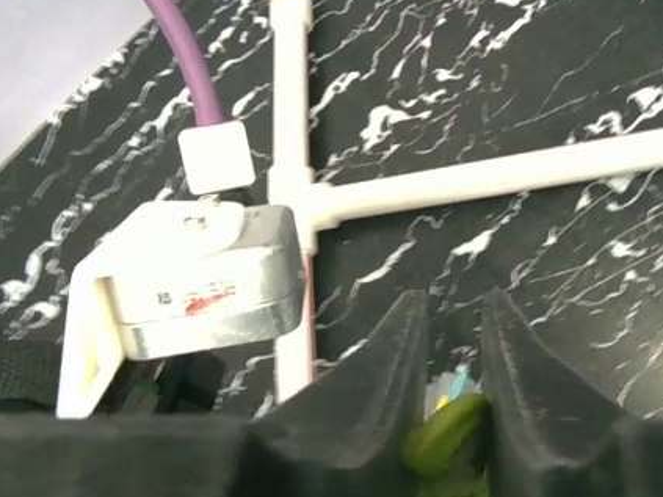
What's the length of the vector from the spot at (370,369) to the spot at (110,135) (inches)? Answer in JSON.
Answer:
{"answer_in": 23.4}
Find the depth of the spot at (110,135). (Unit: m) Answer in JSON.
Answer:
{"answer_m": 0.647}
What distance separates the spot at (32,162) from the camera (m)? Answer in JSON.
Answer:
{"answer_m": 0.685}
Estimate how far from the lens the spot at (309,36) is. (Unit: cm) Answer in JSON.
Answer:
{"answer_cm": 57.5}
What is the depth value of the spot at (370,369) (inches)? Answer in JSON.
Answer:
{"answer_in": 3.9}
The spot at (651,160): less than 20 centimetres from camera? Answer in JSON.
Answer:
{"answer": false}
